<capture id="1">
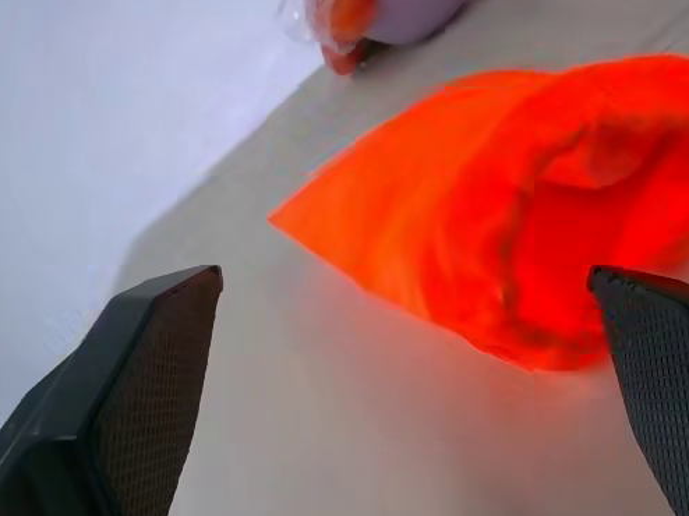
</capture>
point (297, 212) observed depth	28.5 cm
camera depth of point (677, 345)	7.6 cm
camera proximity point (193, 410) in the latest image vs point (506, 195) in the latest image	Point (193, 410) in the latest image
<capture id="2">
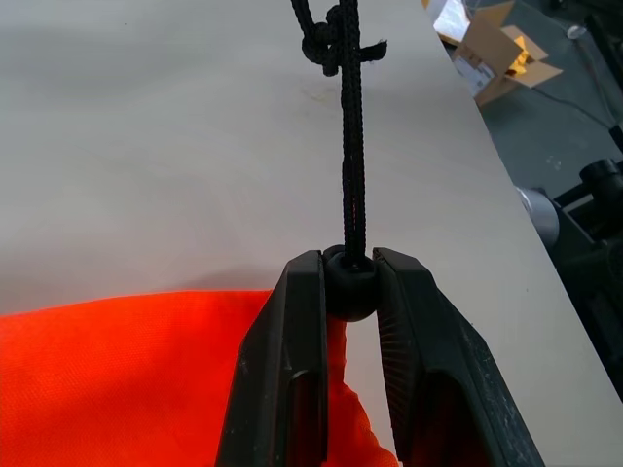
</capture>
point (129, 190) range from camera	13.7 cm
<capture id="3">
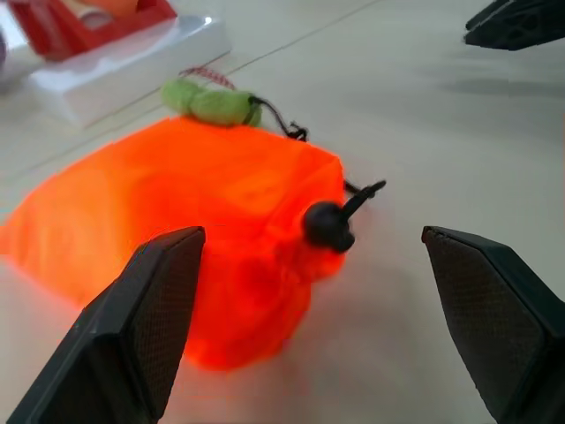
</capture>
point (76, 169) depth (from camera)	16.0 cm
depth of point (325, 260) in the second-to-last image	9.5 cm
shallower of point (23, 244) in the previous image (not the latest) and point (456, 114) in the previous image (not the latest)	Point (23, 244) in the previous image (not the latest)
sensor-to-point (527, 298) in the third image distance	6.3 cm
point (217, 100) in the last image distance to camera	20.7 cm
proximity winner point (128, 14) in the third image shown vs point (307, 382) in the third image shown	Point (307, 382) in the third image shown
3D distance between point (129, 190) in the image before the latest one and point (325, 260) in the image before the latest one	8.3 cm
